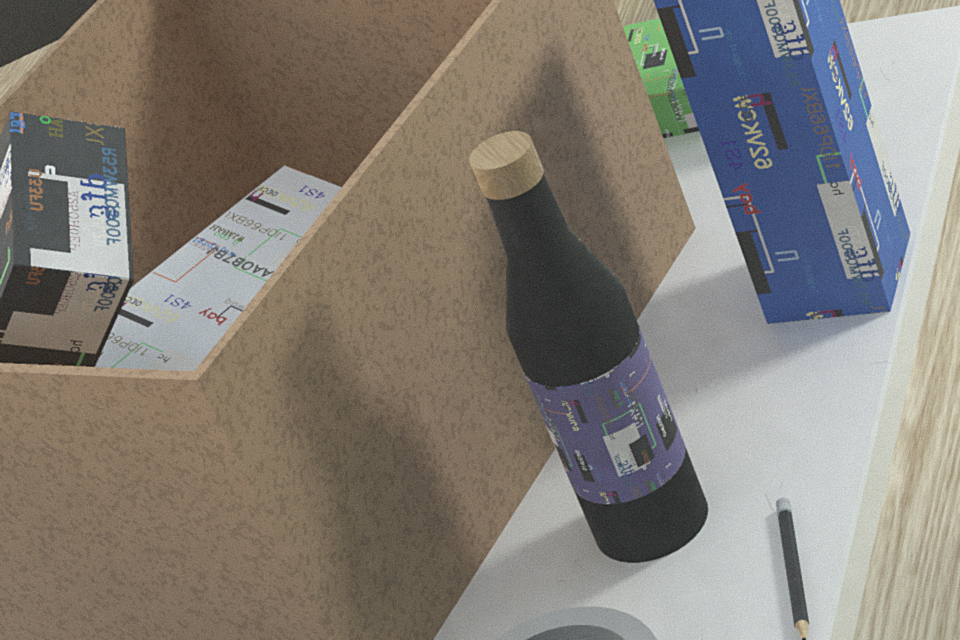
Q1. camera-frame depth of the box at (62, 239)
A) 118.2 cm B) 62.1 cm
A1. A)

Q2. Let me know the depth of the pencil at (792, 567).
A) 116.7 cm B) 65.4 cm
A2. A)

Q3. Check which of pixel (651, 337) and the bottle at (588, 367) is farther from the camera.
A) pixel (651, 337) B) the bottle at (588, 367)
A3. A)

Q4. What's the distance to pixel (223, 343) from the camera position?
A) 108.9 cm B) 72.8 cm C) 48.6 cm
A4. A)

